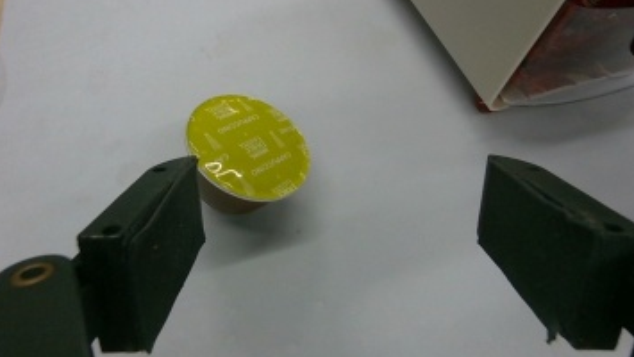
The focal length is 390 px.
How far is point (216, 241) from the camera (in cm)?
17.2
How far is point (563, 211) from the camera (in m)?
0.07
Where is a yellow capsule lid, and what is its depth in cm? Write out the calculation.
Pixel: (245, 141)
Opposite edges: (189, 119), (304, 176)
Apparent size = sqrt((304 - 189)^2 + (176 - 119)^2) = 128 px
Actual size ≈ 5.1 cm
Distance = focal length * actual size / apparent size = 390 * 5.1 / 128 = 15.5 cm
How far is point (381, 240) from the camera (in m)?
0.18
